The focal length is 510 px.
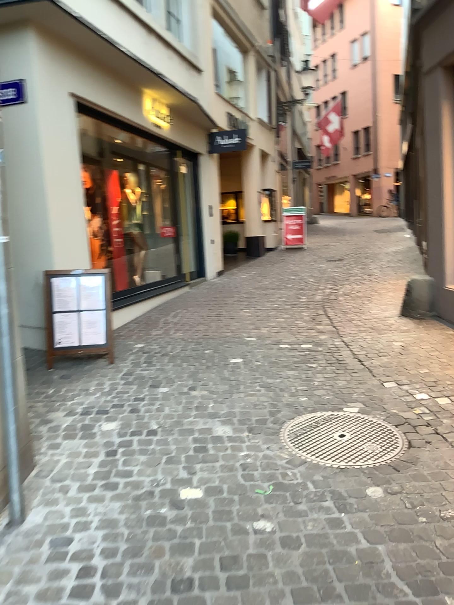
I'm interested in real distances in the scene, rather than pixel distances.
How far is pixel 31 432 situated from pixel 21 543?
1059 millimetres

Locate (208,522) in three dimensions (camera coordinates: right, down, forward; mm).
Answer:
(-78, 988, 2203)

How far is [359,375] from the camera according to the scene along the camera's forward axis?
13.1 ft

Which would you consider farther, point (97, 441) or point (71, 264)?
point (71, 264)

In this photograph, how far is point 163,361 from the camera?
175 inches

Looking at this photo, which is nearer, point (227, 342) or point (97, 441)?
point (97, 441)

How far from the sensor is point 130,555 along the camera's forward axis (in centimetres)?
201

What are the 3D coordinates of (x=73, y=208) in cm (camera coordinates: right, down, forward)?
(-149, -86, 495)

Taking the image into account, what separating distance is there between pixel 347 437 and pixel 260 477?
680 millimetres

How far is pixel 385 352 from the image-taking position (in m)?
4.53

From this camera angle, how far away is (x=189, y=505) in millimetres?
2328

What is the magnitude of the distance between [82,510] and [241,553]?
78 centimetres

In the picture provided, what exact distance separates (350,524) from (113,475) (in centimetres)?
120

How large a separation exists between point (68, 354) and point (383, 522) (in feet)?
10.3

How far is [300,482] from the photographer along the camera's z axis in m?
2.51

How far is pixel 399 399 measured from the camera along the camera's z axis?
11.5 ft

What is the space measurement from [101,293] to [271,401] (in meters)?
1.89

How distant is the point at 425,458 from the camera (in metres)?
2.68

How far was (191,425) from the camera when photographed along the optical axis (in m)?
3.17

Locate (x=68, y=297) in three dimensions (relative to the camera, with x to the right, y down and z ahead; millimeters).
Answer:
(-1367, 17, 4387)
